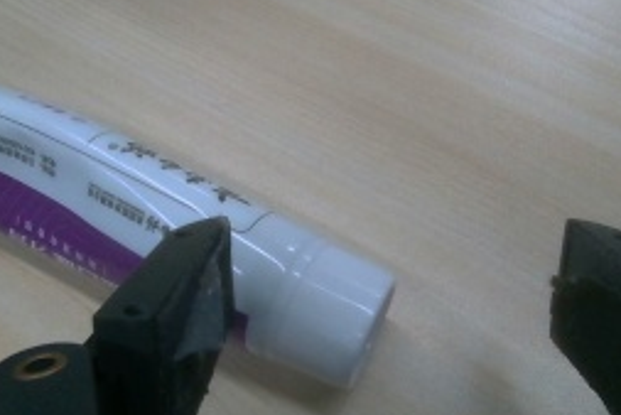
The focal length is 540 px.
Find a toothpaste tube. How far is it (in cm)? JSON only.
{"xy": [47, 175], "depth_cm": 12.3}
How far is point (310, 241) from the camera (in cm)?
11.3
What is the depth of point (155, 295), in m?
0.066
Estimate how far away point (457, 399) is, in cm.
12.5
